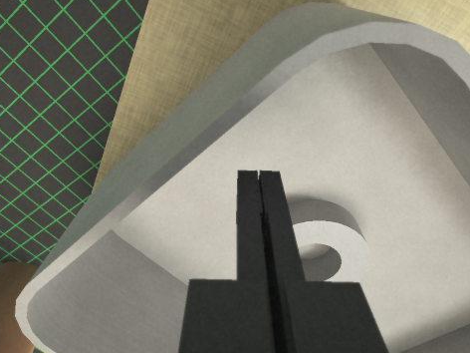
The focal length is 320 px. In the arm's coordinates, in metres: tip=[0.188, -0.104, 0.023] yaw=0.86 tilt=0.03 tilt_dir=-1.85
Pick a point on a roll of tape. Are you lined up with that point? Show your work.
Roll of tape: pixel (332, 232)
Going straight down, the gripper lands at: (253, 134)
Error right in the picture ≈ 0.045 m
Error up in the picture ≈ -0.048 m
Picture right, in the arm's axes = (cos(yaw), sin(yaw)) = (cos(0.86), sin(0.86)) = (0.652, 0.758)
Picture up, in the arm's axes = (-sin(yaw), cos(yaw)) = (-0.758, 0.652)
Move = error right × picture right + error up × picture up = 0.045 × (0.652, 0.758) + (-0.048) × (-0.758, 0.652) = (0.066, 0.003) m
Goal = tip + move = (0.188, -0.104) + (0.066, 0.003) = (0.254, -0.101) m
Distance to move = √(0.066² + 0.003²) = 0.066 m
Lined up (within 0.02 m)? 0.066 ≥ 0.02, so no
